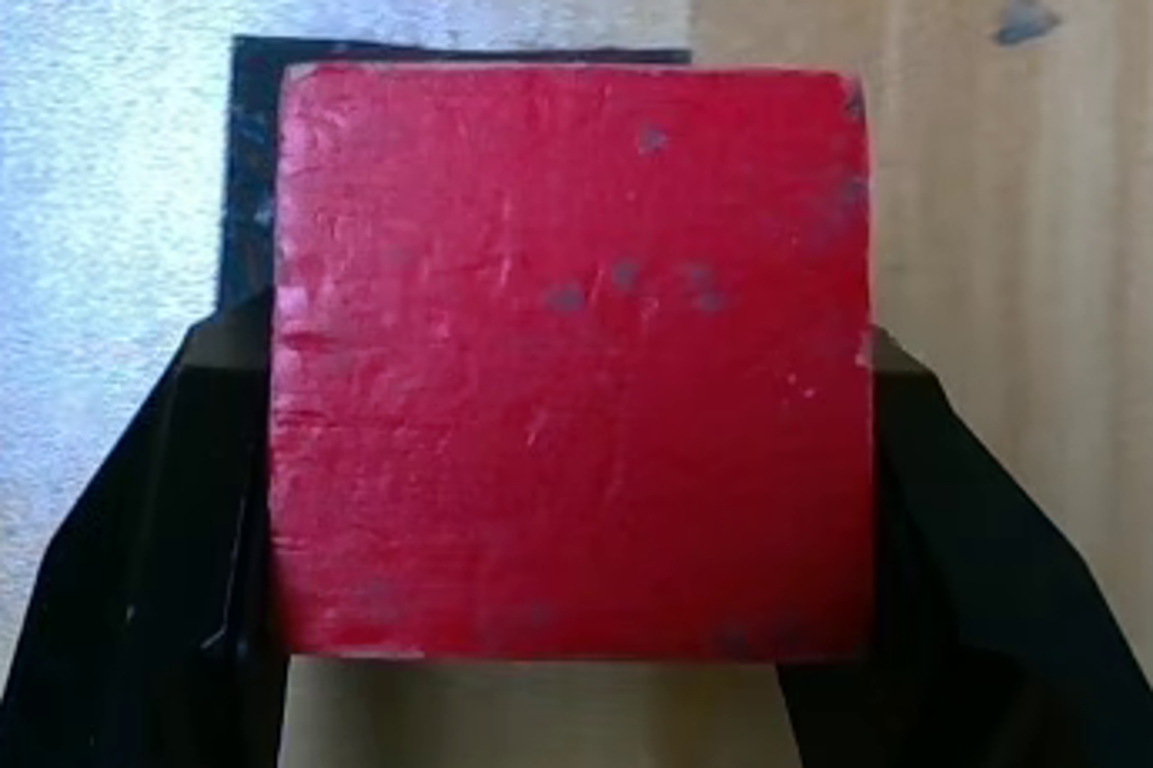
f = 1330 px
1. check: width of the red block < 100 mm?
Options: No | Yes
Yes
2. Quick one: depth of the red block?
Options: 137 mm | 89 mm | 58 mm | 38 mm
89 mm
